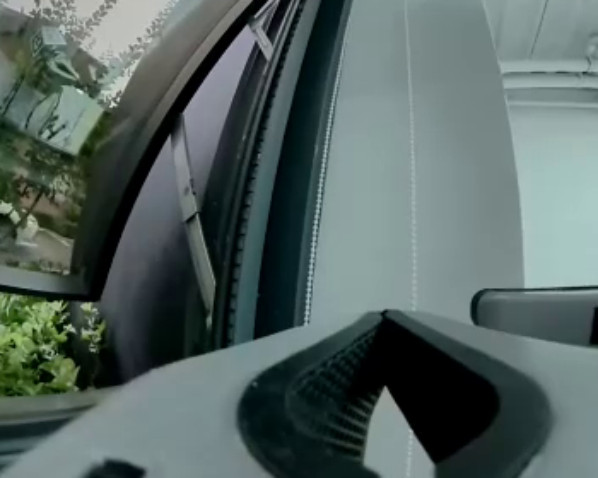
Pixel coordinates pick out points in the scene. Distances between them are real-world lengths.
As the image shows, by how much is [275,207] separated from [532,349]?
0.28 metres

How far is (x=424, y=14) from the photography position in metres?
0.27

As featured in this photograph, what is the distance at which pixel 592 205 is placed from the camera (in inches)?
38.02

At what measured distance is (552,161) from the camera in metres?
1.11

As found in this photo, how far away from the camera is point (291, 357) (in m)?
0.08

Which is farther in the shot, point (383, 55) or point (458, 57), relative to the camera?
point (383, 55)

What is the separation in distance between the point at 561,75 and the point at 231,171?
1917 mm

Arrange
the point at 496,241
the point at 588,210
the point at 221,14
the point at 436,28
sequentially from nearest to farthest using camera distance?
1. the point at 496,241
2. the point at 436,28
3. the point at 221,14
4. the point at 588,210

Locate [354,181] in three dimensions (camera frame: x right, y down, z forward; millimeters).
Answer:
(64, -67, 295)

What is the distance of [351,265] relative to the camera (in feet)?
0.94

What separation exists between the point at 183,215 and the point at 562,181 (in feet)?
6.54

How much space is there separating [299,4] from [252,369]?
428mm

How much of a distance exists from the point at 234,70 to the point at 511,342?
0.50 metres

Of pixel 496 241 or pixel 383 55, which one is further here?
pixel 383 55

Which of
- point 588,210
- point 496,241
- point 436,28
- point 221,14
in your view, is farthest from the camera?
point 588,210

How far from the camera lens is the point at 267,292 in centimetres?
29.3

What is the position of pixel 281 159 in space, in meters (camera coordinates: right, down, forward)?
(-0.024, -0.096, 0.311)

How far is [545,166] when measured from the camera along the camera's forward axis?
1141mm

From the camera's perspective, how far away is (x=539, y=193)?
45.93 inches

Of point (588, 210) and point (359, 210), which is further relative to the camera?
point (588, 210)

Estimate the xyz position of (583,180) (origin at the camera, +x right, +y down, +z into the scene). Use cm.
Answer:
(182.2, -30.9, 99.6)

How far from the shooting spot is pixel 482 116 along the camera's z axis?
8.54 inches

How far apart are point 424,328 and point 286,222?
21.8cm
